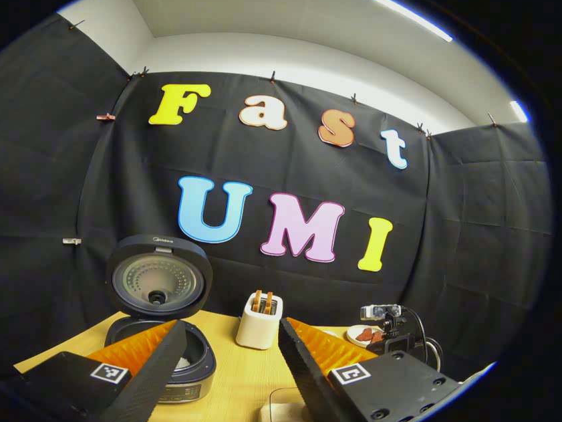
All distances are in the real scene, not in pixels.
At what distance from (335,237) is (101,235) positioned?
1.141 meters

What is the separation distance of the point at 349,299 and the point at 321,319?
187 millimetres

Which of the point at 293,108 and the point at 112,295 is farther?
the point at 293,108

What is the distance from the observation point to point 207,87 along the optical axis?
3.232 feet

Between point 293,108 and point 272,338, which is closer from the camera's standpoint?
point 272,338

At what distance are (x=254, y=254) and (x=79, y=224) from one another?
2.906 ft

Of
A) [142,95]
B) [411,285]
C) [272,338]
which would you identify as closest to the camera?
[272,338]

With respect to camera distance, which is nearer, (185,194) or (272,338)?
(272,338)

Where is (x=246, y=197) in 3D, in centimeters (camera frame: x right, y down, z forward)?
(-15.0, -6.8, 95.5)

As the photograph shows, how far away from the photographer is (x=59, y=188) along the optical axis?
557 millimetres

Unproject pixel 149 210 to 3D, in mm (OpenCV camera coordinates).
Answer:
(-602, -12, 869)

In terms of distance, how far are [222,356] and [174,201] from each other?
756 mm

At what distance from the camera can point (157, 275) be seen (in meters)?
0.380

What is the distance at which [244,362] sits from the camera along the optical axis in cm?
49.9

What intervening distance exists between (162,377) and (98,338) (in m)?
0.582

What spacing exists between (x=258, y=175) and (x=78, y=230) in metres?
0.941

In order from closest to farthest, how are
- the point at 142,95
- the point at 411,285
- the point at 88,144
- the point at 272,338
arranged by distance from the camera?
1. the point at 272,338
2. the point at 88,144
3. the point at 142,95
4. the point at 411,285

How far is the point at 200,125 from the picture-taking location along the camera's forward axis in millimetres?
958

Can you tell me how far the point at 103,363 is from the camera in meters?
0.047

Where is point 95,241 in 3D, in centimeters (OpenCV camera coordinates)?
(-88.0, 15.6, 75.2)

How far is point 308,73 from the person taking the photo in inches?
44.53

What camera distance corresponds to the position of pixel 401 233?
1076mm

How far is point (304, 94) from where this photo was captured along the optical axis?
1.078 m
